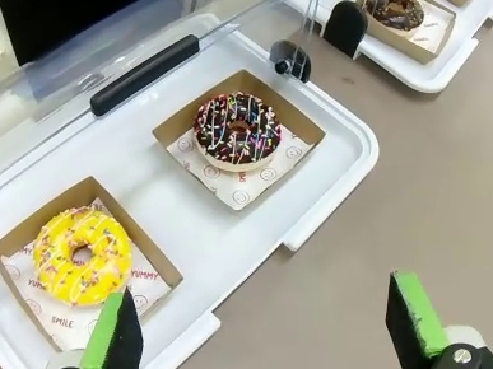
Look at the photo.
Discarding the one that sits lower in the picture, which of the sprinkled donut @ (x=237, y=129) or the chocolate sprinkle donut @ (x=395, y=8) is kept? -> The chocolate sprinkle donut.
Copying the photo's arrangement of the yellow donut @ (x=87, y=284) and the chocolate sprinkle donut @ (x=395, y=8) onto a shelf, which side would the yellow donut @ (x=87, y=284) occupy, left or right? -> Left.
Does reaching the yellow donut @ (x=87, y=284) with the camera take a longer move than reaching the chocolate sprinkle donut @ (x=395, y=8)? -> No.
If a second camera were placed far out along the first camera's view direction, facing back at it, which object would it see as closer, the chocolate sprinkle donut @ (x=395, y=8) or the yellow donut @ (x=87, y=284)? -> The chocolate sprinkle donut.
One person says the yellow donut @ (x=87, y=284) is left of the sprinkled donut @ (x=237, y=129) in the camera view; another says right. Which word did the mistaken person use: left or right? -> Right.
